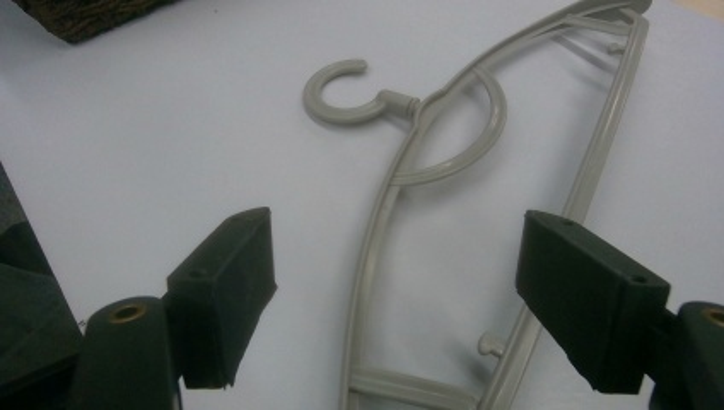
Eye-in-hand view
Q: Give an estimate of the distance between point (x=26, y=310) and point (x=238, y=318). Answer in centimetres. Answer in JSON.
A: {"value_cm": 27.9}
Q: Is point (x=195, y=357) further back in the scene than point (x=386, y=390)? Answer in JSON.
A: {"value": false}
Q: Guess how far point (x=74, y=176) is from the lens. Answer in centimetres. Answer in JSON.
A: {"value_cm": 22.1}
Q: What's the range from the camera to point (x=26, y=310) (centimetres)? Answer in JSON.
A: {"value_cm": 25.5}
